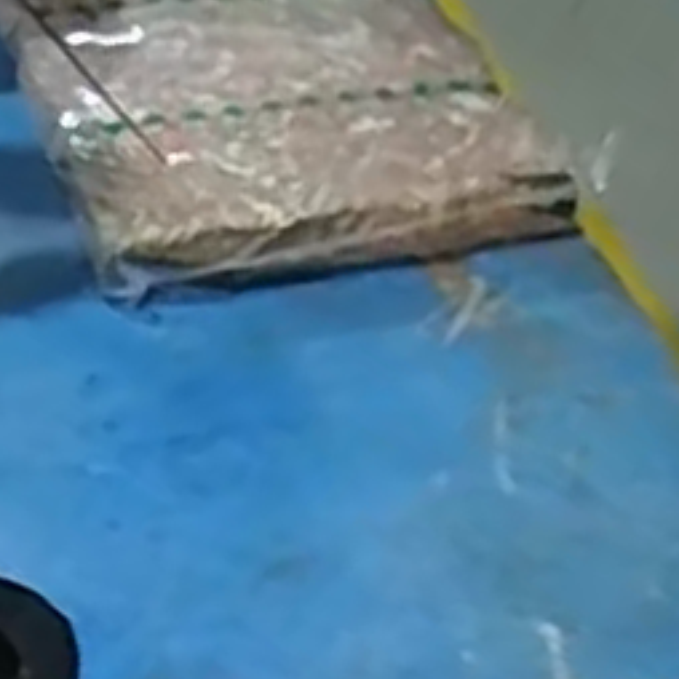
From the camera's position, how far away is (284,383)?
3.653 feet

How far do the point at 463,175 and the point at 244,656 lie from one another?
0.468 meters

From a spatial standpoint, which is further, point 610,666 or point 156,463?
point 156,463

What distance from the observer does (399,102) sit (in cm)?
131.8

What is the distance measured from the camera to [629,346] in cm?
117.3

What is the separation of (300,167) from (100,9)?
0.308 meters

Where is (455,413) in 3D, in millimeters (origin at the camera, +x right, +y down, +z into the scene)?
(75, 48, 1098)

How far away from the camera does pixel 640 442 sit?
107.8 cm

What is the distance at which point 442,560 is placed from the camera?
98.2 cm

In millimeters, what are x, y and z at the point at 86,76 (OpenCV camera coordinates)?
(-197, -205, 1311)

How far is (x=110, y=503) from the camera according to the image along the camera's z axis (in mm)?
1004

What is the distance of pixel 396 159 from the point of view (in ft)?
4.104

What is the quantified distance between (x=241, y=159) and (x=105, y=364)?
210mm

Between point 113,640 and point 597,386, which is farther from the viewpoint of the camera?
point 597,386

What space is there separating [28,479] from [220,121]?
37.1 cm

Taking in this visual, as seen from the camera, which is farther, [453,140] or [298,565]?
[453,140]

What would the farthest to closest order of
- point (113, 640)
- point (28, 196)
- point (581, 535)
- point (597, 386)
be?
point (28, 196) > point (597, 386) > point (581, 535) > point (113, 640)

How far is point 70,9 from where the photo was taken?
1435 millimetres

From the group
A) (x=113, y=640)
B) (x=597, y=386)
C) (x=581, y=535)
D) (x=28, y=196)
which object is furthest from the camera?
(x=28, y=196)

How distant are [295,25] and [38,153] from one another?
0.261 meters

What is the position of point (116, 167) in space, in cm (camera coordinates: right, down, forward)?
(-16.5, -12.7, 124.1)

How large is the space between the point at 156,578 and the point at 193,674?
0.267 ft

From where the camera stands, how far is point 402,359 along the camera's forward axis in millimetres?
1141
